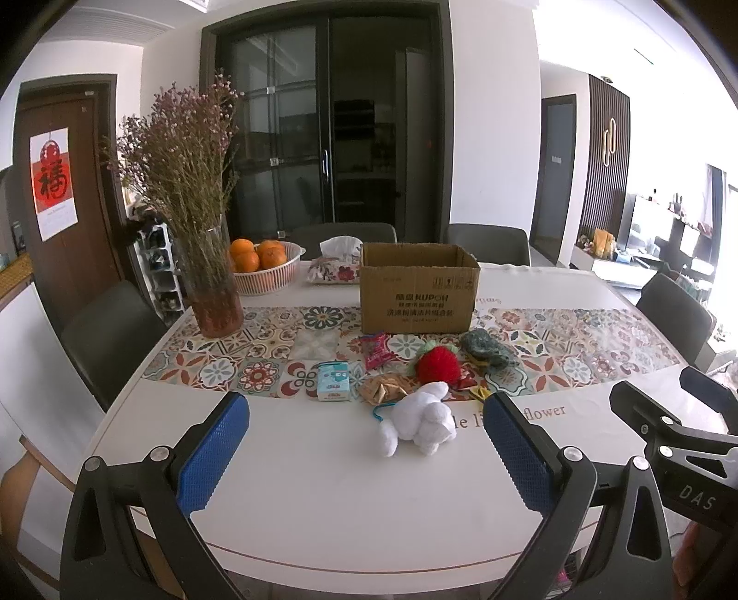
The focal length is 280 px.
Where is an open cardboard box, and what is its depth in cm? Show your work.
Position in the image: (418, 288)
Edges: (360, 289), (477, 289)
Apparent span = 477 − 360 = 117 px
Physical span ≈ 23.4 cm
Depth = focal length × physical span / apparent span = 280 × 23.4 / 117 = 56.0 cm
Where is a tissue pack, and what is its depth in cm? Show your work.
Position in the image: (333, 380)
Edges: (316, 381), (349, 381)
Apparent span = 349 − 316 = 33 px
Physical span ≈ 5.4 cm
Depth = focal length × physical span / apparent span = 280 × 5.4 / 33 = 45.8 cm
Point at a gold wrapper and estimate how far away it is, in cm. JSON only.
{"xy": [385, 389], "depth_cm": 43.2}
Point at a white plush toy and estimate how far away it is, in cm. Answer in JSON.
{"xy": [422, 423], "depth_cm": 35.8}
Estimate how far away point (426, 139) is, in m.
1.582
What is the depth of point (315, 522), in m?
0.278
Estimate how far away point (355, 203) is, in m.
1.907
